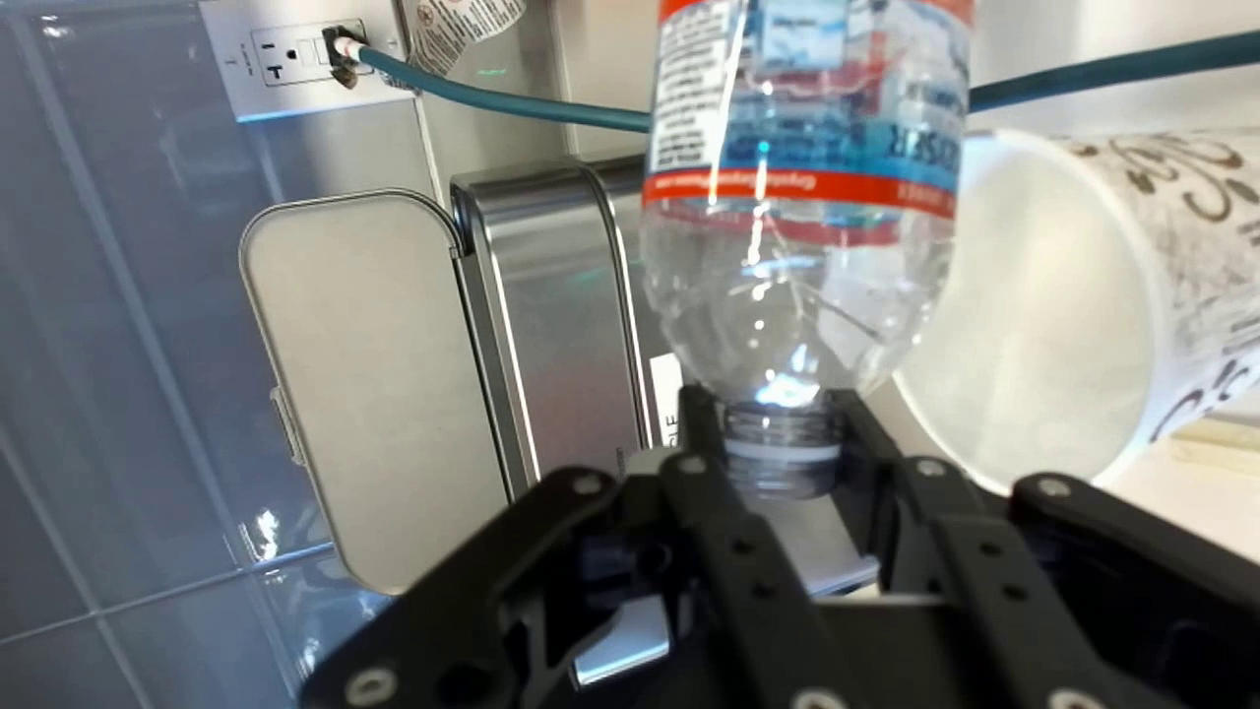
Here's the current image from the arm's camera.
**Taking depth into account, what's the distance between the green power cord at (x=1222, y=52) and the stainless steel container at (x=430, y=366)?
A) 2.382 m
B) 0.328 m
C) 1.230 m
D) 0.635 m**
B) 0.328 m

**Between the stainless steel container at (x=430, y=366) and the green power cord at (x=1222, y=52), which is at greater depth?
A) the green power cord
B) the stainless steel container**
B) the stainless steel container

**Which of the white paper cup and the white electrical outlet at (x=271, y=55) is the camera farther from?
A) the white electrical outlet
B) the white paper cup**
A) the white electrical outlet

